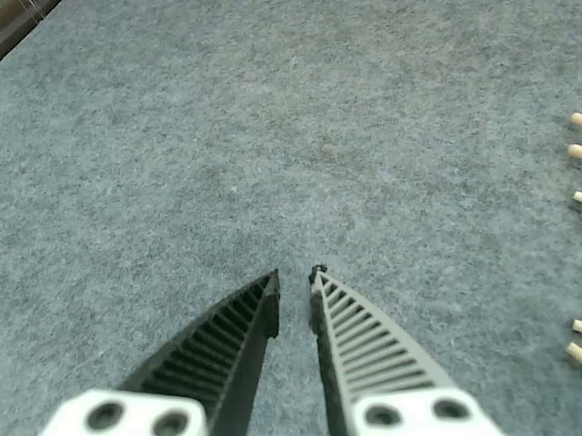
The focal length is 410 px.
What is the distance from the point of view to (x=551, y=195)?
195 mm

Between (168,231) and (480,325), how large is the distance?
17.0 centimetres

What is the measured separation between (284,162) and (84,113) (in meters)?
0.18

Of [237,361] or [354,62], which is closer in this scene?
[237,361]

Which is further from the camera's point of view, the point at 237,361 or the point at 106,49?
the point at 106,49

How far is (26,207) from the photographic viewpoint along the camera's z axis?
0.28 m

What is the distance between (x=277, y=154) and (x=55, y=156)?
6.74 inches

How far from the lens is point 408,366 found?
9.4 cm

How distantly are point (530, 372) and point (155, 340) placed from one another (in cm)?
16.8

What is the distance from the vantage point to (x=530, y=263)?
18.2 centimetres

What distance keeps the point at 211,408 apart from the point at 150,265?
16.4 centimetres

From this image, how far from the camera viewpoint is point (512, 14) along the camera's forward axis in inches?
10.30

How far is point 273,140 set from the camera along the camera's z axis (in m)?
0.26

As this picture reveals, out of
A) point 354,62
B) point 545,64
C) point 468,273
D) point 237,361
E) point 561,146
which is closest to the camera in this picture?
point 237,361

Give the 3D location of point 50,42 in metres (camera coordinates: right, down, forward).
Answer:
(-0.226, -0.165, 0.388)

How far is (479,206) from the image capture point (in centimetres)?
20.1

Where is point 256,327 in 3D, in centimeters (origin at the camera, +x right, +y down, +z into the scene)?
(-0.9, 3.0, 11.1)

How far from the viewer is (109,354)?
0.21m

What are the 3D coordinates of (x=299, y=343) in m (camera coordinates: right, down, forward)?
(0.004, 0.059, 0.190)

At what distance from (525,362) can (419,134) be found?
12.6 cm

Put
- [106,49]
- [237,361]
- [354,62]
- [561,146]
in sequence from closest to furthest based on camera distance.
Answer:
[237,361]
[561,146]
[354,62]
[106,49]

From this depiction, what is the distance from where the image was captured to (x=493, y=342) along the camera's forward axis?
17.0cm

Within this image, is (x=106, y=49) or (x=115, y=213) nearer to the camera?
(x=115, y=213)
